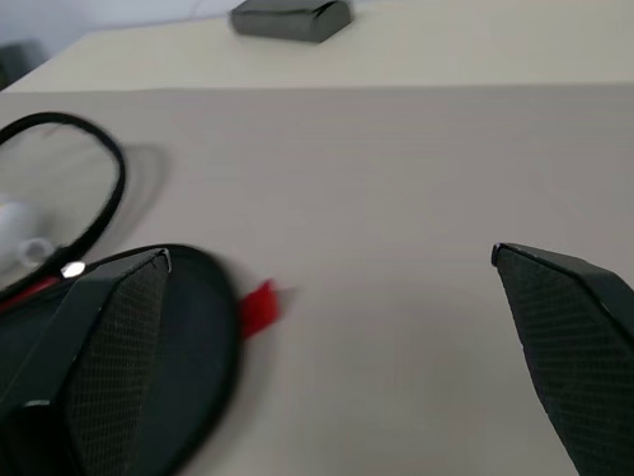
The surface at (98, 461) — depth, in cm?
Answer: 6
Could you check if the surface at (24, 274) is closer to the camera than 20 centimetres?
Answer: no
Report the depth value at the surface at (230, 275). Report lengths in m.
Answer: 0.28
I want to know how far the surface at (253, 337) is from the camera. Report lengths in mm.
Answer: 243
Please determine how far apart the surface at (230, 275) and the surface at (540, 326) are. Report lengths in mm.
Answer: 205
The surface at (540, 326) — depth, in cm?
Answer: 9
